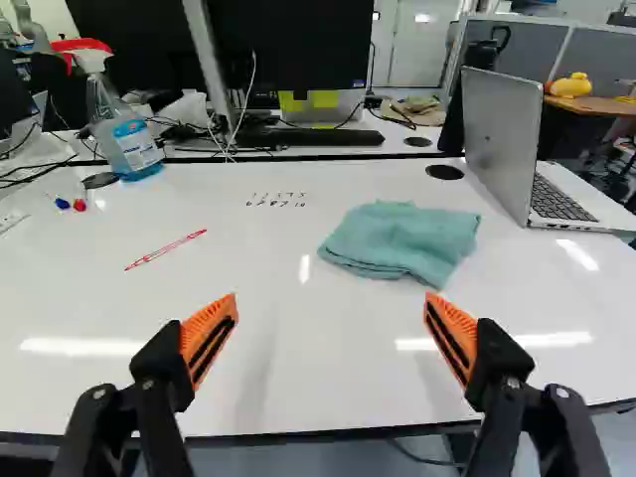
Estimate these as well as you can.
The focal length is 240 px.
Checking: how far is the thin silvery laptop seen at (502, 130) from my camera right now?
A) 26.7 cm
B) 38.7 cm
B) 38.7 cm
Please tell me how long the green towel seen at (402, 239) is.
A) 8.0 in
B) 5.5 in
A) 8.0 in
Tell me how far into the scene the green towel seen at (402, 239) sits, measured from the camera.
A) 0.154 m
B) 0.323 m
B) 0.323 m
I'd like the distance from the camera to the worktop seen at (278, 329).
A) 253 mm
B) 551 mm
A) 253 mm
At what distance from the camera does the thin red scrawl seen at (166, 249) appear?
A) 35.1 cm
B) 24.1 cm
A) 35.1 cm
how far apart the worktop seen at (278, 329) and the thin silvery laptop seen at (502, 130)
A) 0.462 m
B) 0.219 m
A) 0.462 m
